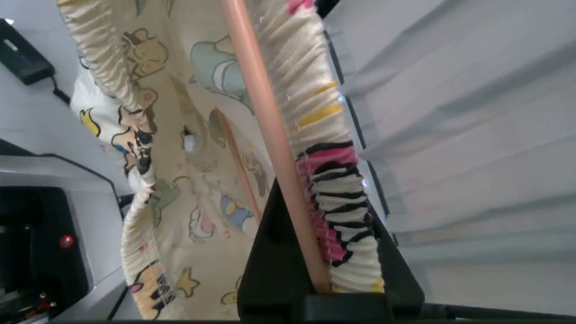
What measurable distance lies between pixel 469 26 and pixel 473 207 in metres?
0.732

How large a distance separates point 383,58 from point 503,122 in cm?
62.4

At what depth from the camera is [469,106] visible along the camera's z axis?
3.889 ft

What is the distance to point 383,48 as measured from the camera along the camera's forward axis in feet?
4.751

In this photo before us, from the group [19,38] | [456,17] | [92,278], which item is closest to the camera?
[92,278]

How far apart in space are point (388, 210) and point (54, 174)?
141.2cm

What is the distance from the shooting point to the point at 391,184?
1542 mm

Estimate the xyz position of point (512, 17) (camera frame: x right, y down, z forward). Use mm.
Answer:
(802, -512, 1019)

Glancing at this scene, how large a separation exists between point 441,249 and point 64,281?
131.8 centimetres

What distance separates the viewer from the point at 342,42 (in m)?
1.729

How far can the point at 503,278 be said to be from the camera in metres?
1.127

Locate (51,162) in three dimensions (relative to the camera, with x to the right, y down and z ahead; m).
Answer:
(-0.593, 0.001, 0.728)

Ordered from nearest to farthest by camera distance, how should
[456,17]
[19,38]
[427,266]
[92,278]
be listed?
[92,278] → [19,38] → [456,17] → [427,266]

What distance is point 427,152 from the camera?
1381 millimetres

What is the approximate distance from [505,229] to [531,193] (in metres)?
0.160

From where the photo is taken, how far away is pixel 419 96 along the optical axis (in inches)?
54.30

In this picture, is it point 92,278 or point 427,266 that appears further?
point 427,266

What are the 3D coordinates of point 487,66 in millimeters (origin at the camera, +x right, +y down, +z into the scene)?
(775, -370, 1110)

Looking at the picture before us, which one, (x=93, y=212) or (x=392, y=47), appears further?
(x=392, y=47)

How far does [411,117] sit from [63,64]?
4.807 ft

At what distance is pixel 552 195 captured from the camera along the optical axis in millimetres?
982

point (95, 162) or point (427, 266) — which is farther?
point (427, 266)

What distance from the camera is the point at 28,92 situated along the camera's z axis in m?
0.931
